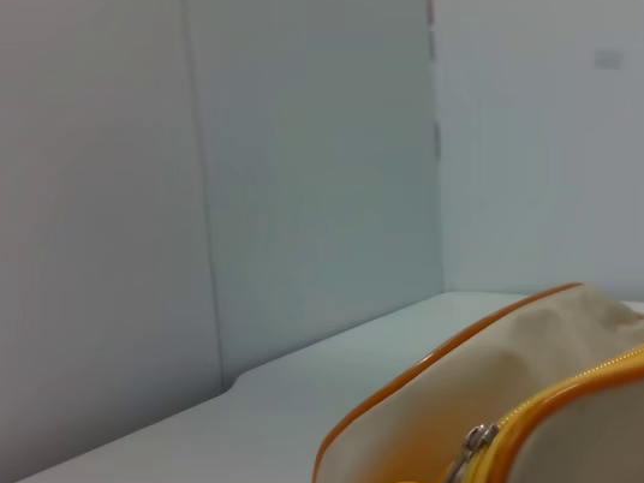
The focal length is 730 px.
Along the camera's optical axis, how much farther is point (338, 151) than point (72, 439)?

~0.259 m

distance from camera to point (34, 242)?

~0.498 m

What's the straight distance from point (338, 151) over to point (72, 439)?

~0.403 m

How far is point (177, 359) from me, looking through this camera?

~0.604 m

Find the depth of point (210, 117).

~0.631 m

